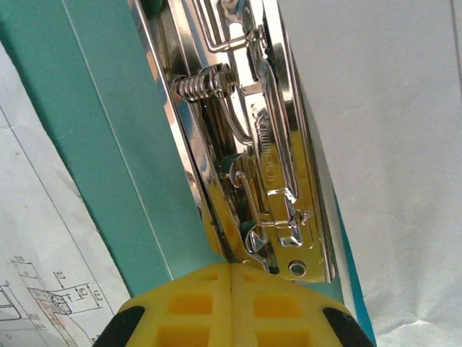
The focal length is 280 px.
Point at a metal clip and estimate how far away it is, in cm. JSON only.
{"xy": [220, 59], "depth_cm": 6.8}
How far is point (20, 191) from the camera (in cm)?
9.9
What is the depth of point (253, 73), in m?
0.067
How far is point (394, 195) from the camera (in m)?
0.071
